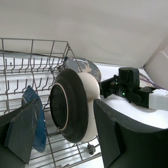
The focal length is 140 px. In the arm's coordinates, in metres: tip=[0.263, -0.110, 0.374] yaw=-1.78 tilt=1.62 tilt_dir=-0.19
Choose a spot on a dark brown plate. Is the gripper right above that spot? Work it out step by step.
Dark brown plate: at (68, 105)
Where the gripper would land: (36, 167)
Offset right in the picture ≈ 0.046 m
Offset up in the picture ≈ 0.105 m
Picture right, in the arm's axes = (cos(yaw), sin(yaw)) = (cos(-1.78), sin(-1.78)) = (-0.208, -0.978)
Picture up, in the arm's axes = (-sin(yaw), cos(yaw)) = (0.978, -0.208)
Move = offset right × picture right + offset up × picture up = 0.046 × (-0.208, -0.978) + 0.105 × (0.978, -0.208) = (0.093, -0.067) m
Goal = tip + move = (0.263, -0.110) + (0.093, -0.067) = (0.356, -0.177) m
Length of the move = √(0.093² + (-0.067)²) = 0.115 m
Lined up (within 0.02 m)? 0.115 ≥ 0.02, so no
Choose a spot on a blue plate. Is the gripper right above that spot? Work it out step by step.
Blue plate: at (40, 126)
Where the gripper would land: (36, 167)
Offset right in the picture ≈ -0.011 m (as if seen from straight overhead; perspective puts the point's pixel right of the landing spot)
Offset up in the picture ≈ 0.063 m
Picture right, in the arm's axes = (cos(yaw), sin(yaw)) = (cos(-1.78), sin(-1.78)) = (-0.208, -0.978)
Picture up, in the arm's axes = (-sin(yaw), cos(yaw)) = (0.978, -0.208)
Move = offset right × picture right + offset up × picture up = -0.011 × (-0.208, -0.978) + 0.063 × (0.978, -0.208) = (0.064, -0.002) m
Goal = tip + move = (0.263, -0.110) + (0.064, -0.002) = (0.327, -0.112) m
Length of the move = √(0.064² + (-0.002)²) = 0.064 m
Lined up (within 0.02 m)? 0.064 ≥ 0.02, so no
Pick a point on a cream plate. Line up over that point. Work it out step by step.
Cream plate: at (91, 91)
Where the gripper would land: (36, 167)
Offset right in the picture ≈ 0.100 m
Offset up in the picture ≈ 0.143 m
Picture right, in the arm's axes = (cos(yaw), sin(yaw)) = (cos(-1.78), sin(-1.78)) = (-0.208, -0.978)
Picture up, in the arm's axes = (-sin(yaw), cos(yaw)) = (0.978, -0.208)
Move = offset right × picture right + offset up × picture up = 0.100 × (-0.208, -0.978) + 0.143 × (0.978, -0.208) = (0.119, -0.128) m
Goal = tip + move = (0.263, -0.110) + (0.119, -0.128) = (0.382, -0.238) m
Length of the move = √(0.119² + (-0.128)²) = 0.175 m
Lined up before moving (within 0.02 m)? 0.175 ≥ 0.02, so no
